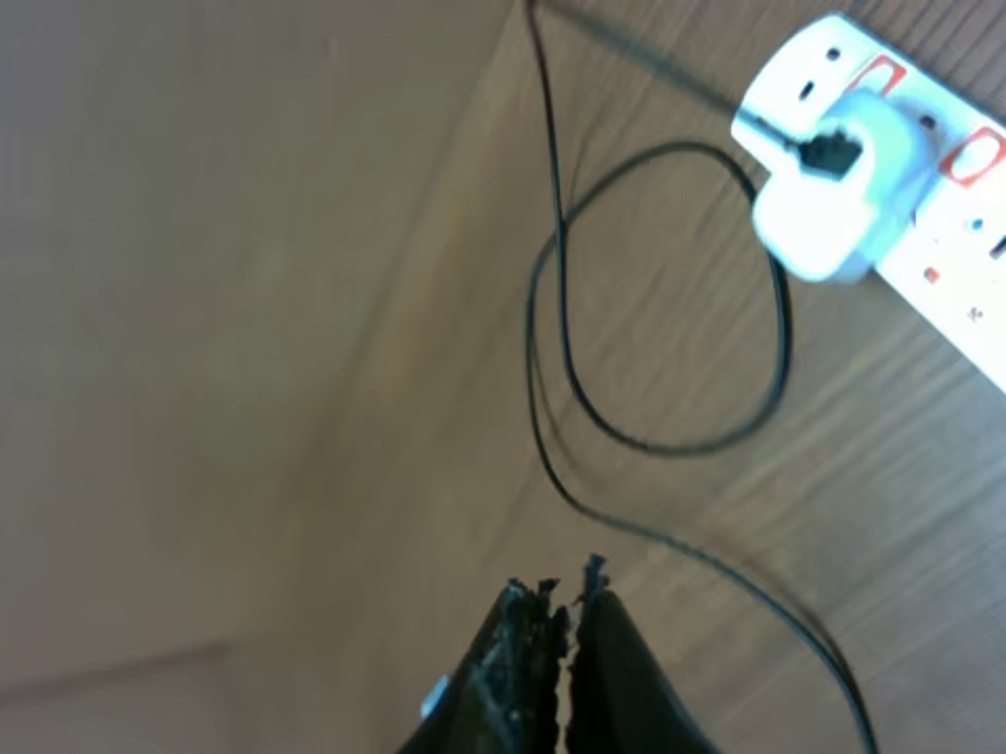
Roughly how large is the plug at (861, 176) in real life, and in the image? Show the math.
True size ≈ 6.8 cm
Endpoints: (784, 266), (911, 119)
Apparent size = sqrt((911 - 784)^2 + (266 - 119)^2) = 194 px
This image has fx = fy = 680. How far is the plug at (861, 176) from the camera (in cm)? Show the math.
Distance from the camera = focal length * true size / apparent size = 680 * 6.8 / 194 = 23.8 cm
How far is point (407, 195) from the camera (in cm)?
60.0
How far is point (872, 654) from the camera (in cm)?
30.3
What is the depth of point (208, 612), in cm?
100.8
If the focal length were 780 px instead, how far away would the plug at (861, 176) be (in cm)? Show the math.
Distance from the camera = focal length * true size / apparent size = 780 * 6.8 / 194 = 27.3 cm
